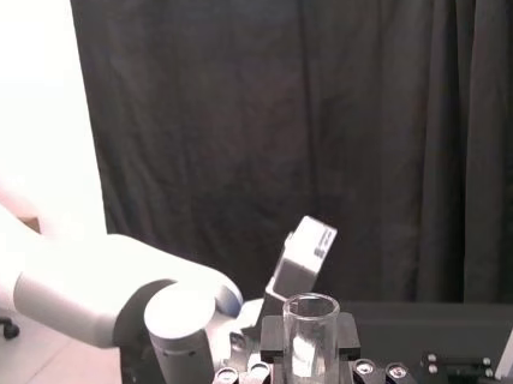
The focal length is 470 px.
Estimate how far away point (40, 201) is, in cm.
225.7
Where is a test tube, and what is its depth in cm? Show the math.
Pixel: (311, 348)
Edges: (284, 360), (338, 358)
Size in the image = √((338 − 284)² + (360 − 358)²) = 54 px
Real size ≈ 1.7 cm
Depth = focal length × real size / size in the image = 470 × 1.7 / 54 = 14.8 cm
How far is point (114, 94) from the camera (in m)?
1.398
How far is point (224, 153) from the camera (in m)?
1.300
